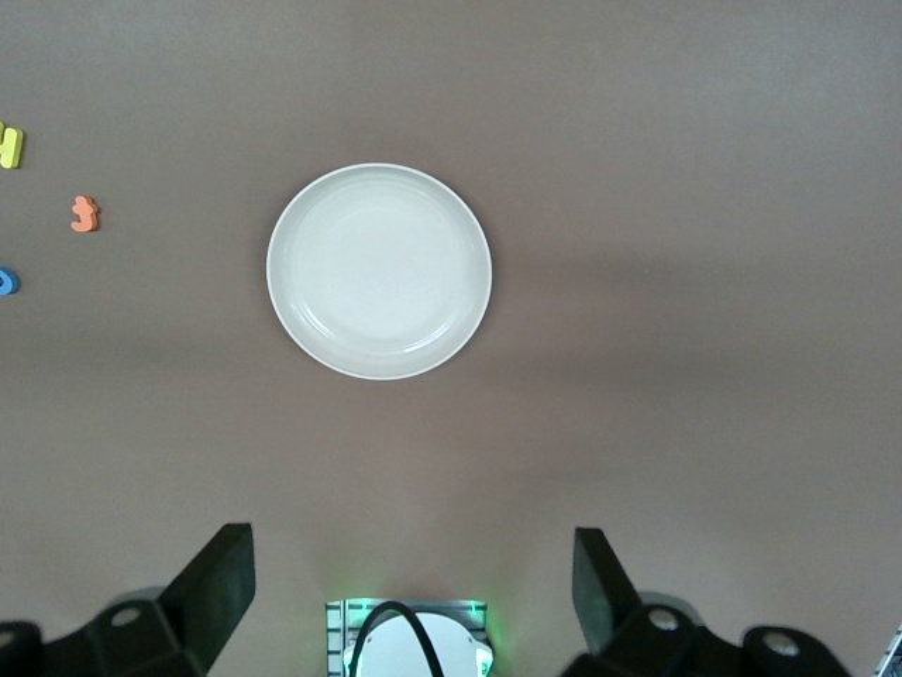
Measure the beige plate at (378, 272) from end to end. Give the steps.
True span: about 19.9 cm
Opposite edges: (267, 272), (492, 272)
Apparent span = 492 - 267 = 225 px
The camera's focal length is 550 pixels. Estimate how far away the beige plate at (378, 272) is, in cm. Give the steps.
Depth = focal length * true span / apparent span = 550 * 19.9 / 225 = 48.6 cm
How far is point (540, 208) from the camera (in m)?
0.494
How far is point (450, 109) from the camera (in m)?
0.459
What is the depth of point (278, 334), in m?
0.525
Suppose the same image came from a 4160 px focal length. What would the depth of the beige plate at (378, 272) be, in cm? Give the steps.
Depth = focal length * true span / apparent span = 4160 * 19.9 / 225 = 367.9 cm
